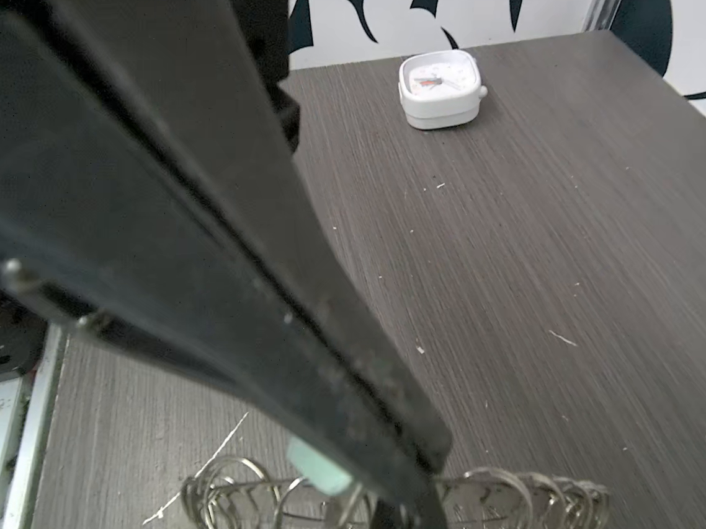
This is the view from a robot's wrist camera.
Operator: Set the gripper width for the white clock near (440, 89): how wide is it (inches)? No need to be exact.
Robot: 4
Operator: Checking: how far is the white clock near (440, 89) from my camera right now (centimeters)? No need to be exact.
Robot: 47
